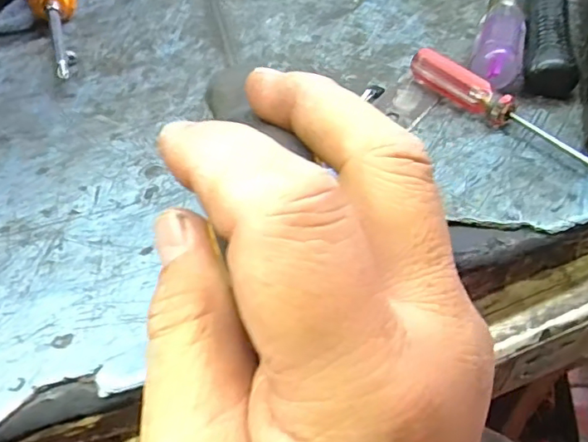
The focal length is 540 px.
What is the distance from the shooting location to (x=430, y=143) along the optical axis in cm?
22.7

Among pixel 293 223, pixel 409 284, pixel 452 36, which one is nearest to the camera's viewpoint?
pixel 293 223

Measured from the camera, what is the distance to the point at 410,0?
32.5 centimetres

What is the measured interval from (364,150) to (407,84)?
14.7cm

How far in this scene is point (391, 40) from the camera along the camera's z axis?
0.961 ft

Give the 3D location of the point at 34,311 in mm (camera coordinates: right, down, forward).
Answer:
(-82, 29, 184)

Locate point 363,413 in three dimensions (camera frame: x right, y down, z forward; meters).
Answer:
(0.013, 0.035, 0.101)

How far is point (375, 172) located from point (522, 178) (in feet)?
0.358

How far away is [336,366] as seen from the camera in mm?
101

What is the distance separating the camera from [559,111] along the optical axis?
0.236 metres

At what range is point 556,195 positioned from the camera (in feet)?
0.654

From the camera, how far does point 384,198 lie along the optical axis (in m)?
0.124

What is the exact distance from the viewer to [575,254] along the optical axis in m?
0.209

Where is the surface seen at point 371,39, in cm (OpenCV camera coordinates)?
(4.4, -10.1, 29.6)

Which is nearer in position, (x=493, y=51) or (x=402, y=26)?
(x=493, y=51)

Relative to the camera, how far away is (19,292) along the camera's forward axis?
0.190 metres

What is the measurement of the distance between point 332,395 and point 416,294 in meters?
0.032

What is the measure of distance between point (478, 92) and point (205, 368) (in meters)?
0.170

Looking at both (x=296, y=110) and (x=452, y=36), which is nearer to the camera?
(x=296, y=110)

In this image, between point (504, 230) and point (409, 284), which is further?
point (504, 230)

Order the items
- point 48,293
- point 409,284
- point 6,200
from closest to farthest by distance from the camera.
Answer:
point 409,284 → point 48,293 → point 6,200

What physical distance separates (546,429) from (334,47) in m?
0.753

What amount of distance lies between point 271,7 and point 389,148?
0.230m
